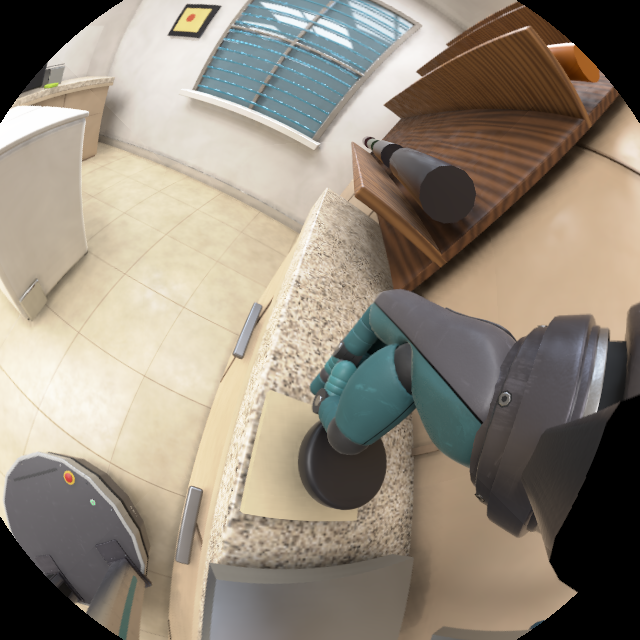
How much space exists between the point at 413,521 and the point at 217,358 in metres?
1.109

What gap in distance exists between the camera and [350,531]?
0.149m

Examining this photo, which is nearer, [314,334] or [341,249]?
[314,334]

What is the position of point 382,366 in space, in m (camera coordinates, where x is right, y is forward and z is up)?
(0.023, 0.080, -0.017)

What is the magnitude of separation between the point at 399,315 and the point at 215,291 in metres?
1.379

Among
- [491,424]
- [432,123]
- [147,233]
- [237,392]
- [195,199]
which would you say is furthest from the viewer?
[195,199]

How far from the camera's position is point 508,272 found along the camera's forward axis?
23.0cm

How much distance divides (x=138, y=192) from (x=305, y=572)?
2305 mm

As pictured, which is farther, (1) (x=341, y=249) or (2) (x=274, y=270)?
(2) (x=274, y=270)

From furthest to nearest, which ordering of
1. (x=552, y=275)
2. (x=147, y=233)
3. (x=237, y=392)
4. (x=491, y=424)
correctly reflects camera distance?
1. (x=147, y=233)
2. (x=237, y=392)
3. (x=552, y=275)
4. (x=491, y=424)

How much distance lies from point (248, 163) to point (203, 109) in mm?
768

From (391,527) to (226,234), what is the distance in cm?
187.7

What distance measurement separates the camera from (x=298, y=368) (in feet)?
0.747

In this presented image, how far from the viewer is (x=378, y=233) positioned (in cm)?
62.6

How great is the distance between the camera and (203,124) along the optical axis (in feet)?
4.396

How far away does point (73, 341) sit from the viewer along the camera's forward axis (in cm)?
61.9

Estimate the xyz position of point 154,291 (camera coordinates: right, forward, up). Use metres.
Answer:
(-0.935, 1.035, 0.161)

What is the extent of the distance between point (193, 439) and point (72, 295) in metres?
1.027

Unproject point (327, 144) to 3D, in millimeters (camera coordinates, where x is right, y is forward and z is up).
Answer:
(63, 1507, 1479)

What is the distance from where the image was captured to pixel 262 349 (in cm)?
25.3

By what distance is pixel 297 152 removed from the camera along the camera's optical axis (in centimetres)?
158.2

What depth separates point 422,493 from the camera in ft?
0.655
